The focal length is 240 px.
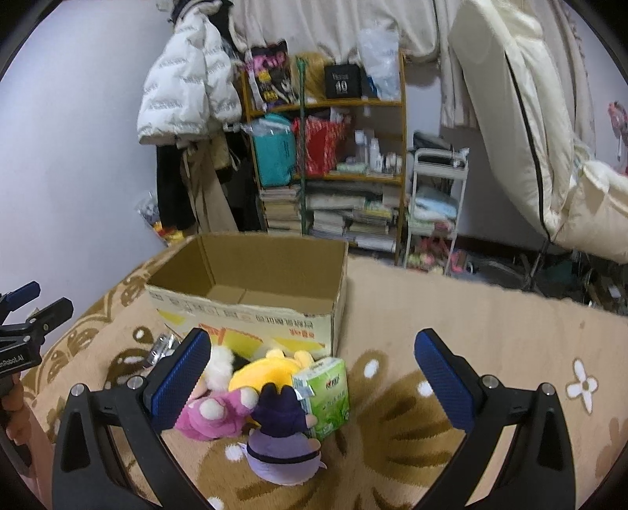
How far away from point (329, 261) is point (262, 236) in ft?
0.342

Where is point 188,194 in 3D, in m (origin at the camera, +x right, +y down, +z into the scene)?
(-0.620, -0.329, 1.065)

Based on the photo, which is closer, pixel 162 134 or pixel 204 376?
pixel 204 376

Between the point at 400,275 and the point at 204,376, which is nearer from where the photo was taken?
the point at 204,376

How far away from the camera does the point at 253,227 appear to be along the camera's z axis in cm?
130.0

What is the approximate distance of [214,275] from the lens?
0.415 m

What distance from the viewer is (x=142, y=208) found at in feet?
3.372

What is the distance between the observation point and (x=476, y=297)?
13.83 inches

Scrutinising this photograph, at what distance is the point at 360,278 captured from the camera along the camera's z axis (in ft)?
1.405

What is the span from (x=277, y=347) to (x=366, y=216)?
0.901 metres

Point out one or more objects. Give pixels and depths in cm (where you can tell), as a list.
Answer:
- yellow plush [267, 371]: 21.9 cm
- pink plush [208, 416]: 15.2 cm
- cream recliner chair [542, 130]
- open empty cardboard box [251, 290]: 41.3 cm
- green tissue pack [328, 394]: 19.6 cm
- small white trolley [436, 204]: 81.4 cm

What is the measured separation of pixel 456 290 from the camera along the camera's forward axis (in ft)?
1.235

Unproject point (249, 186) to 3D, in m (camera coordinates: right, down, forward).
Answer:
(-0.335, -0.395, 1.214)

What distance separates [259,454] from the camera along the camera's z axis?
0.158m

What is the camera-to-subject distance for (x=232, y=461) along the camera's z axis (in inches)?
7.19

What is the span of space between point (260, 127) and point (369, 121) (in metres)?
0.535

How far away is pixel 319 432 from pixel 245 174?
1243mm
